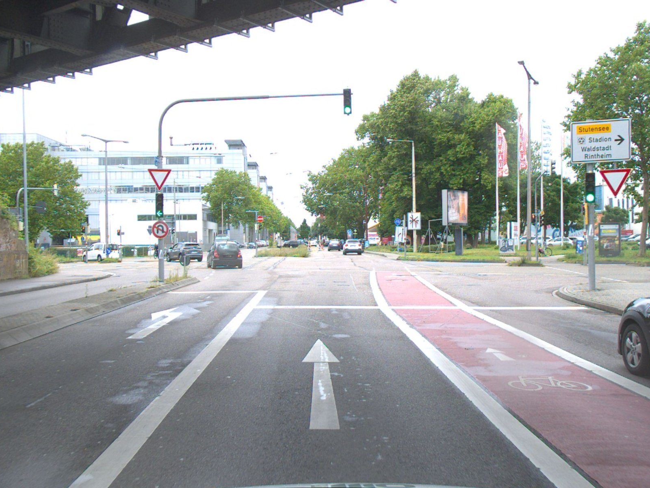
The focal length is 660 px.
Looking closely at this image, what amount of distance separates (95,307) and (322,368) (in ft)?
26.9

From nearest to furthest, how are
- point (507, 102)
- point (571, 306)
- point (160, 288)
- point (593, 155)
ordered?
point (571, 306) < point (593, 155) < point (160, 288) < point (507, 102)

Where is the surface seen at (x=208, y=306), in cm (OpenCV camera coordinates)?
(-281, 145, 1584)

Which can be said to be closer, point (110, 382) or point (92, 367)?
point (110, 382)

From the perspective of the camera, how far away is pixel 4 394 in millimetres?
7009

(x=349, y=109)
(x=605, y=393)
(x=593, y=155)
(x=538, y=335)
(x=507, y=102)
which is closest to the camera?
(x=605, y=393)

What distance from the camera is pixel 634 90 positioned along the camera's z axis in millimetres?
38075

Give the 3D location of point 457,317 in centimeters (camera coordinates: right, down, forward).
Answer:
(273, 144, 1352)

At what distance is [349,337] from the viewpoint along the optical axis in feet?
35.1

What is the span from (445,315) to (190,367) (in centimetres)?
706

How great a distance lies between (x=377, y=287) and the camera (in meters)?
22.3

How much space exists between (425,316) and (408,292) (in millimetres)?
6452

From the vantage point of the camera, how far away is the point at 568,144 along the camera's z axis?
17.9 meters

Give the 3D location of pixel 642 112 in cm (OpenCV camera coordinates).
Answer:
(2002, -790, 4117)

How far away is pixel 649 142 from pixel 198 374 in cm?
3730

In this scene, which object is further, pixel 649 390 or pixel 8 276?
pixel 8 276

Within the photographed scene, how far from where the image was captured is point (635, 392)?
275 inches

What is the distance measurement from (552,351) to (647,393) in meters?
2.64

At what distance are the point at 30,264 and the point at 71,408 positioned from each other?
26962mm

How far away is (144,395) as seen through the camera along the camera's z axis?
22.3 feet

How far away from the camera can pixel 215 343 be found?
10126 millimetres

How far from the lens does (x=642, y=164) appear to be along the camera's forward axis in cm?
4148

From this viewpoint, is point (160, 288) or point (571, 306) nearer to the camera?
point (571, 306)
